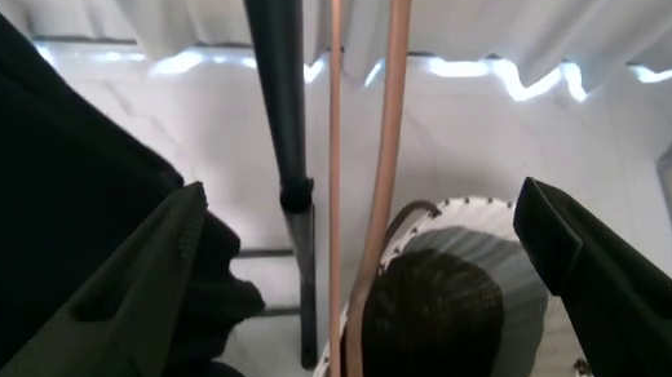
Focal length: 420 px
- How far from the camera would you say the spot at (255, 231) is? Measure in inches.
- 41.6in
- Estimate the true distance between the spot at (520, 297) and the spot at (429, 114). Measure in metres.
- 0.561m
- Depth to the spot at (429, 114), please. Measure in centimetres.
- 118.1cm
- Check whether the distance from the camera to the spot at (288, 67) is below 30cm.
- yes
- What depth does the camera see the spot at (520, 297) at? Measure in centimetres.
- 83.1cm
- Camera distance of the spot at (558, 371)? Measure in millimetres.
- 619mm
